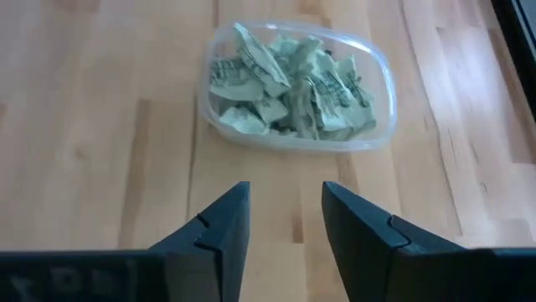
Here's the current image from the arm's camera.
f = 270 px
**Question:** Does the pale green sachet at x=257, y=58 measure under 4 cm across? Return JSON.
**Answer:** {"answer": true}

**Question:** Is the pale green sachet at x=257, y=58 found to the left or right of the container at x=345, y=44 in this wrist-cam image? Return JSON.
**Answer:** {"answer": "left"}

